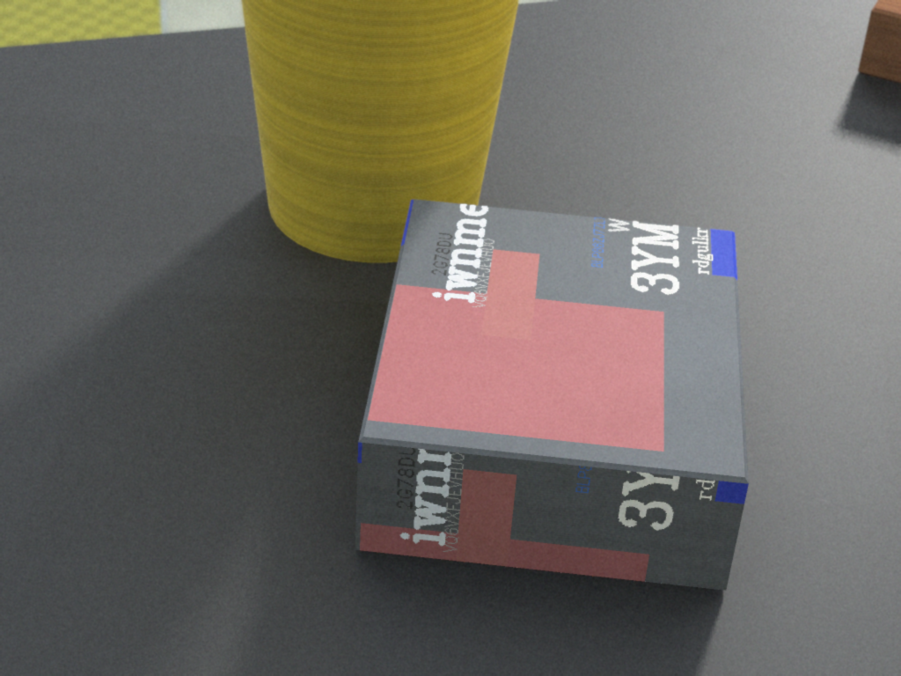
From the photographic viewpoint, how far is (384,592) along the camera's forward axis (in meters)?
0.333

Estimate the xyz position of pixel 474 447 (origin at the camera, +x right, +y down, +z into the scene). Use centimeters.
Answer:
(0.4, 2.0, 32.4)

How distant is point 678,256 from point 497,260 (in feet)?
0.130

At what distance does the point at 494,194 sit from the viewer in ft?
1.468

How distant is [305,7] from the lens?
14.81 inches

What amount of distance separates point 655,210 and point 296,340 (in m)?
0.106

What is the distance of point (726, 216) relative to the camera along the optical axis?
1.460 feet

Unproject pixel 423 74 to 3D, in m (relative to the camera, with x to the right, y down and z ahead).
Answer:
(-0.006, -0.058, 0.385)

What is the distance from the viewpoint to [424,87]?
0.388m

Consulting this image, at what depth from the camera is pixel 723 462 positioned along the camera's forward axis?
32.4 centimetres

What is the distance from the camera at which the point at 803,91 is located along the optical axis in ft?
1.640

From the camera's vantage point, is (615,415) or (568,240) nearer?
(615,415)

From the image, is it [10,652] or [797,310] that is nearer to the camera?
[10,652]

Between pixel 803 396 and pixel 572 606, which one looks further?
pixel 803 396

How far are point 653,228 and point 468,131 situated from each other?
0.167ft

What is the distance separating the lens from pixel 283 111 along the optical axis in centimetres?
40.0

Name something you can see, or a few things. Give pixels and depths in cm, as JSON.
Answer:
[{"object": "box", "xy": [558, 398], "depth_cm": 33.7}]

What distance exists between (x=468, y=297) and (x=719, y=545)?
0.241 ft
